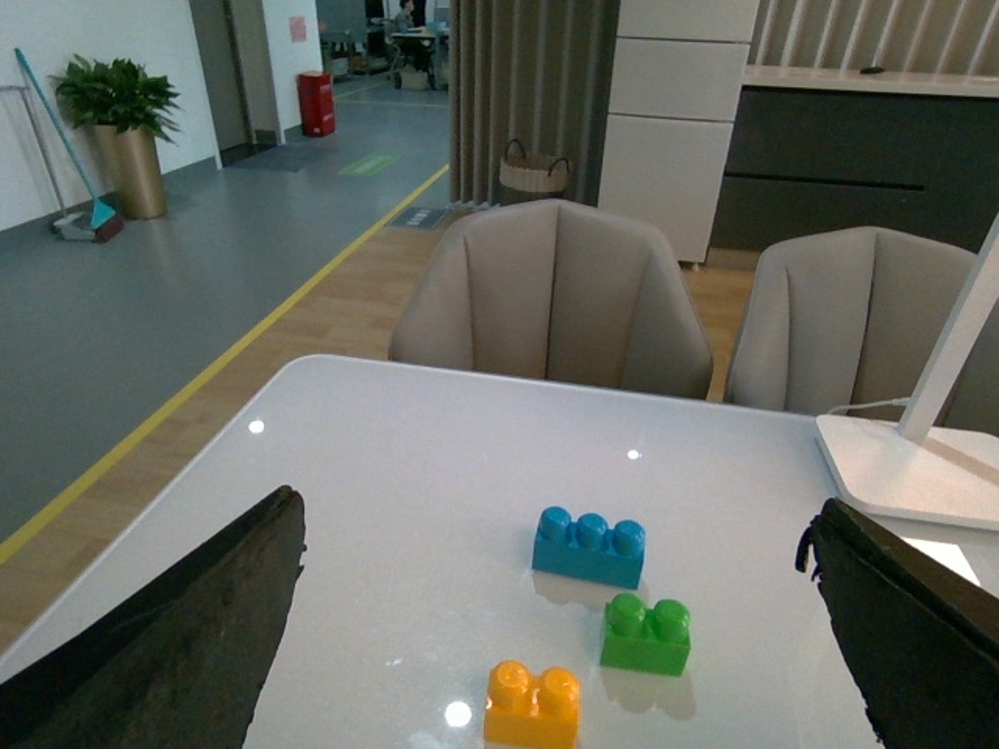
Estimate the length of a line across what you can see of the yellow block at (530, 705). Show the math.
True size ≈ 6.0 cm
Opposite edges: (488, 699), (580, 713)
Apparent size = √((580 − 488)² + (713 − 699)²) = 93 px
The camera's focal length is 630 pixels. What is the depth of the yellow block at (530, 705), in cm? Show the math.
Distance = focal length × true size ÷ apparent size = 630 × 6.0 ÷ 93 = 40.6 cm
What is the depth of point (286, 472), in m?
0.677
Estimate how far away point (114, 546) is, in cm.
56.6
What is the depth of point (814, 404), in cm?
89.3
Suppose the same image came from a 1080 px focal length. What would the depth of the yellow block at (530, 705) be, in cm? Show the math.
Distance = focal length × true size ÷ apparent size = 1080 × 6.0 ÷ 93 = 69.7 cm
